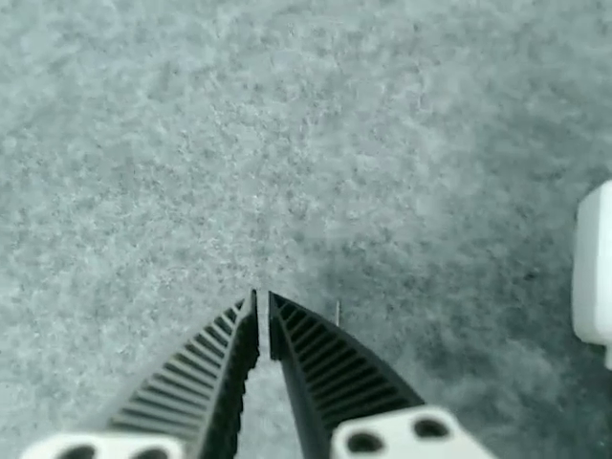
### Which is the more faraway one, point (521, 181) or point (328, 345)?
point (521, 181)

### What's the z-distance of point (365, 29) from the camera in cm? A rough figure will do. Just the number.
15

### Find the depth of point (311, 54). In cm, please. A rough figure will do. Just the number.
16

